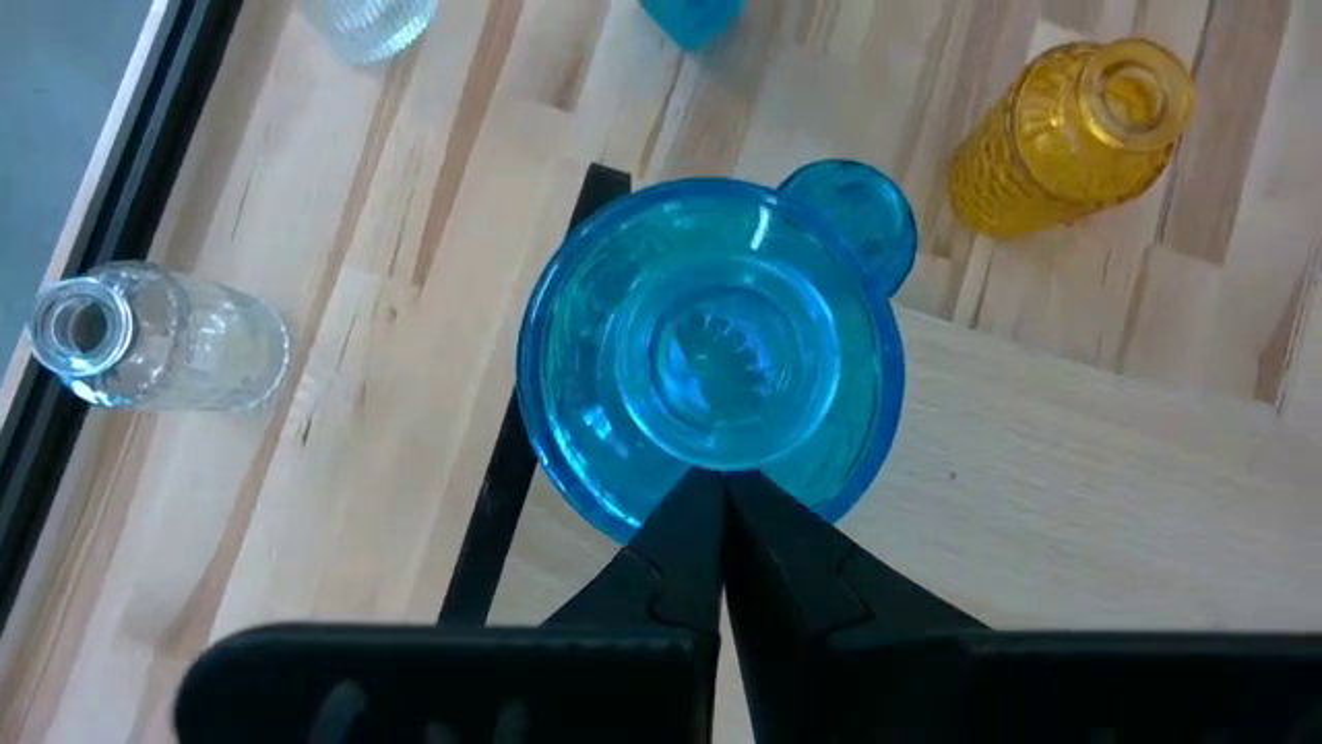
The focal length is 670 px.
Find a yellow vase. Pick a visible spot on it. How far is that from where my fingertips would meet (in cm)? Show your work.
Where the fingertips would meet: pixel (727, 494), depth ≈ 11.0 cm
Yellow vase: pixel (1066, 151), depth ≈ 26.9 cm
Ahead = object depth - fingertip depth = 26.9 - 11.0 = 15.9 cm
Right of the fingertips ≈ 15.3 cm
Down from the fingertips ≈ -11.1 cm
Straight-line distance = √(ahead² + right² + down²) = √(15.9² + 15.3² + (-11.1)²) = 24.7 cm
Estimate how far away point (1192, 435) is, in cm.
20.1
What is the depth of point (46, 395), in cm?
32.0
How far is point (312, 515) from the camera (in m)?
0.333
